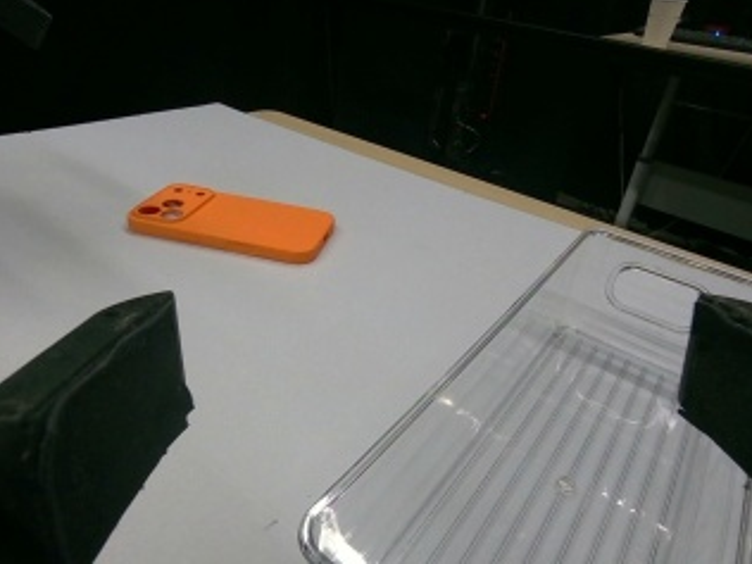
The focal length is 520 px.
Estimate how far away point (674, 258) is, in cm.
29.6
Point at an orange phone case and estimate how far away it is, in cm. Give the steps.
Pixel: (251, 224)
Opposite edges: (141, 203), (325, 240)
Apparent span = sqrt((325 - 141)^2 + (240 - 203)^2) = 188 px
Real span ≈ 15.2 cm
Depth = focal length * real span / apparent span = 520 * 15.2 / 188 = 42.0 cm
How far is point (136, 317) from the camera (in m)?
0.078
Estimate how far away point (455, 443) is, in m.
0.252
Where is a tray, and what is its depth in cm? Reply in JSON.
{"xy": [543, 465], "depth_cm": 24.5}
